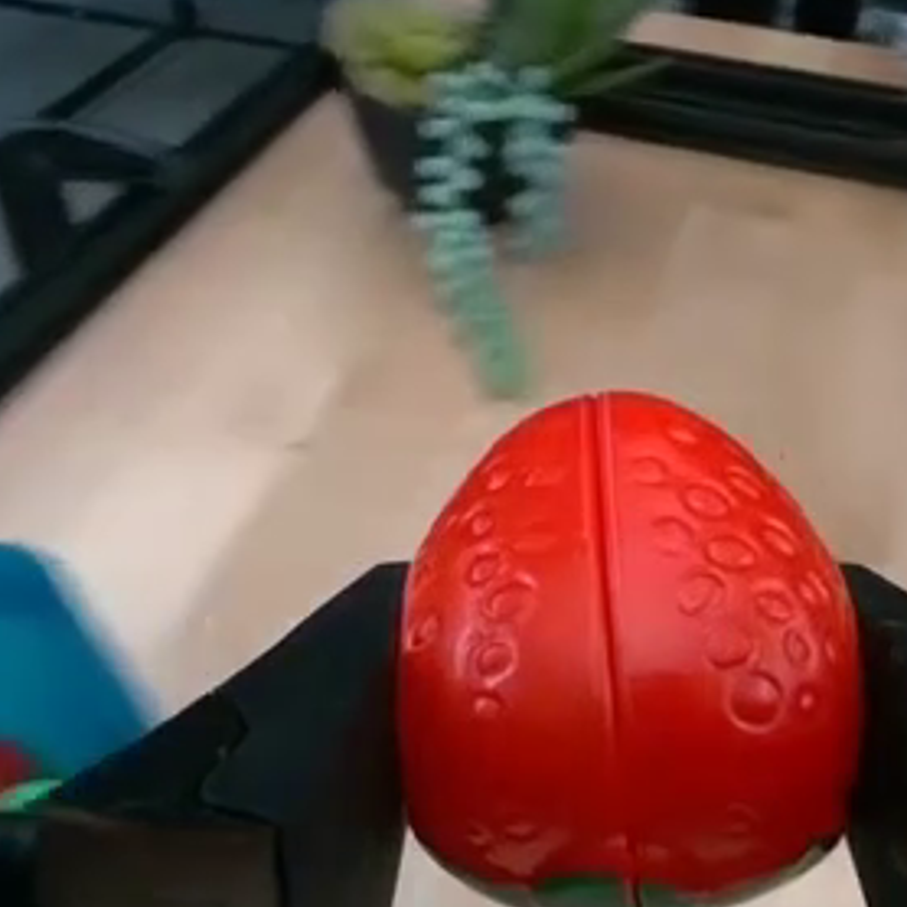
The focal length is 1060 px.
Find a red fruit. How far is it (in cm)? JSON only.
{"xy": [631, 709], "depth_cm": 7.5}
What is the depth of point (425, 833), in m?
0.084
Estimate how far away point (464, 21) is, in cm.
40.7
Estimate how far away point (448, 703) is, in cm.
8.1
